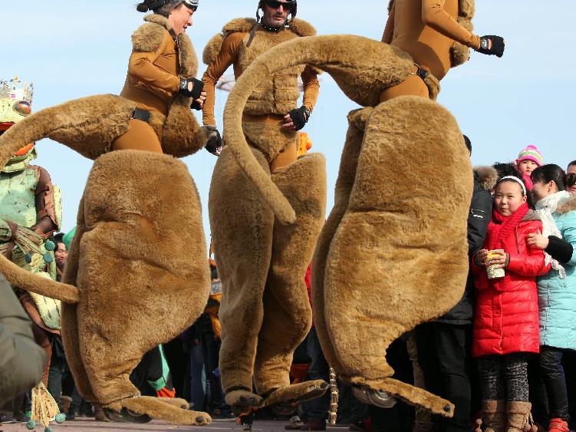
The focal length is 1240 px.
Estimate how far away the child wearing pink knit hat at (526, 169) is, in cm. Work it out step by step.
Edges: (529, 144), (529, 190)
Real size ≈ 34.4 cm
Apparent size = 190 - 144 = 46 px
Distance from the camera = focal length * real size / apparent size = 1240 * 34.4 / 46 = 927.3 cm
